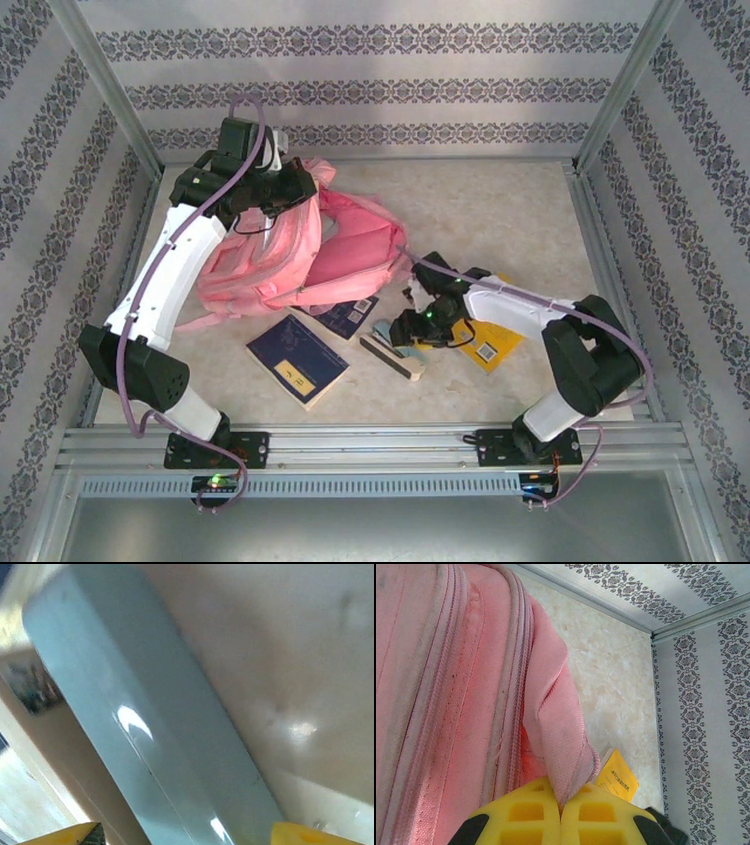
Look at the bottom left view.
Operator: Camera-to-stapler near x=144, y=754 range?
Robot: 8.8 centimeters
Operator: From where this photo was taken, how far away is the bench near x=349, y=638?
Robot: 8.3 centimeters
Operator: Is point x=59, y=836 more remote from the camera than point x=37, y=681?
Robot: no
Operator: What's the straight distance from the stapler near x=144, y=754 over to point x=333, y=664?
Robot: 5.7 centimeters
